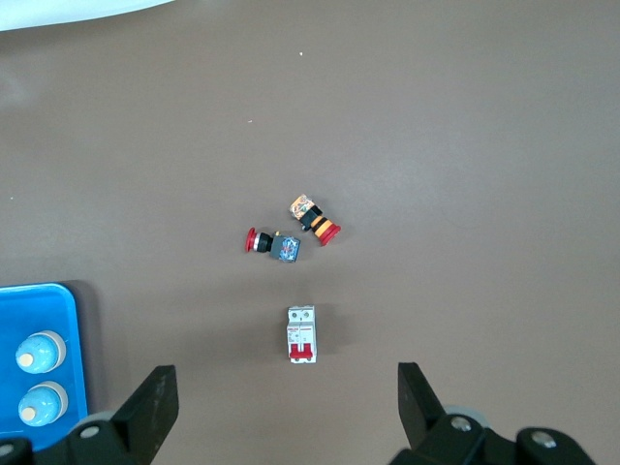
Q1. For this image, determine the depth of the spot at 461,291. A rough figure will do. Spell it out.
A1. Fifty-six centimetres.

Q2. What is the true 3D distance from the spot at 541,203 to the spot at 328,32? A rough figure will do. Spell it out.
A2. Forty-one centimetres.

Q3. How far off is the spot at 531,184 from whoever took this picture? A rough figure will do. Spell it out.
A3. Fifty-five centimetres.

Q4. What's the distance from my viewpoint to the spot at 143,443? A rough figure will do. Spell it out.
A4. Twelve centimetres.

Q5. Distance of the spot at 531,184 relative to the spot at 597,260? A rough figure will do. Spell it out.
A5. Fifteen centimetres.

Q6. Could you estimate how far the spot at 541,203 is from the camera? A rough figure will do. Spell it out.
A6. Fifty-five centimetres.

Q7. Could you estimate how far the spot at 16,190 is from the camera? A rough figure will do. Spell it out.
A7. Sixty centimetres.

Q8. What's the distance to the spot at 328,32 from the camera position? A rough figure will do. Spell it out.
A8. Fifty-six centimetres.

